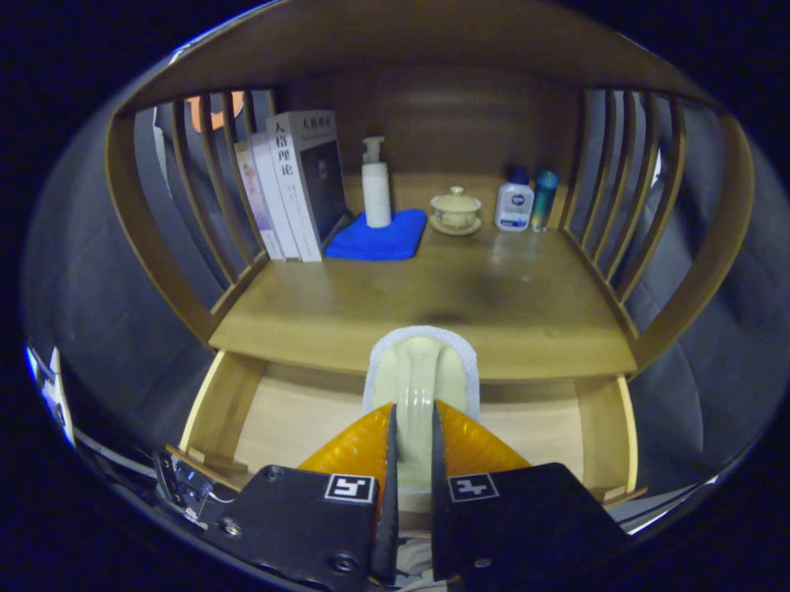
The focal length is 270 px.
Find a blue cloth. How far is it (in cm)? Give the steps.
Pixel: (364, 243)
Edges: (333, 239), (421, 233)
Size in pixels = √((421 − 333)² + (239 − 233)²) = 88 px
Actual size ≈ 13.7 cm
Distance = focal length × actual size ÷ size in pixels = 270 × 13.7 ÷ 88 = 42.0 cm
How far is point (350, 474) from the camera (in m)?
0.070
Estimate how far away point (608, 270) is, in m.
0.299
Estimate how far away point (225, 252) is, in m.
0.291
